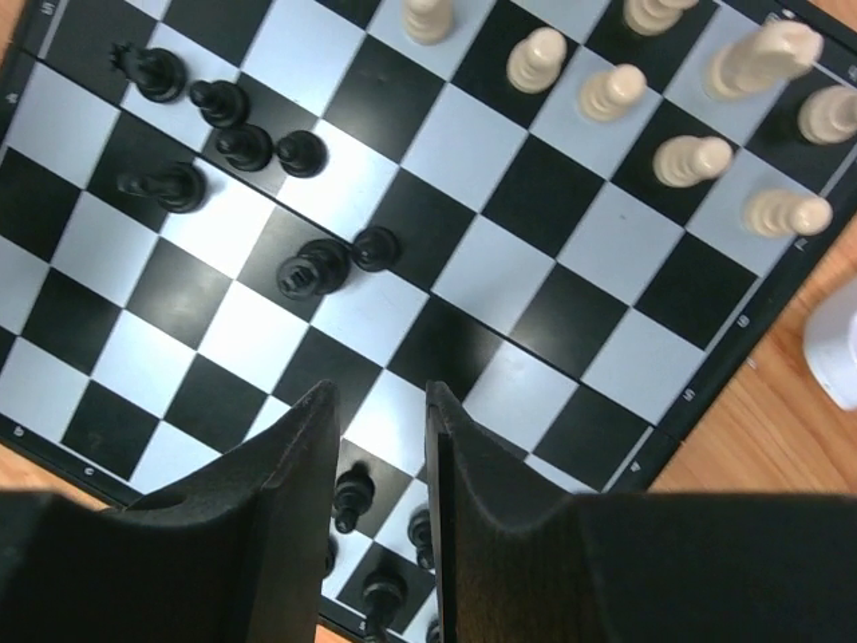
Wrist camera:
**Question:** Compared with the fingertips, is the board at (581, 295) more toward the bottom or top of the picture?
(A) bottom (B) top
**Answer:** (B)

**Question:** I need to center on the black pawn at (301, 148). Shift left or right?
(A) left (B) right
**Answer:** (A)

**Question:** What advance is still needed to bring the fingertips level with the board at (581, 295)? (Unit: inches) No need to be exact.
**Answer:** 2 inches

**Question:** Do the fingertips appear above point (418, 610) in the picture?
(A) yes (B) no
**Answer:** (A)

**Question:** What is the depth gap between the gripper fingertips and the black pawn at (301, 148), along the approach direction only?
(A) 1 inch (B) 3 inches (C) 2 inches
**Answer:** (B)

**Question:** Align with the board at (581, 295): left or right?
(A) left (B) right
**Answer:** (B)

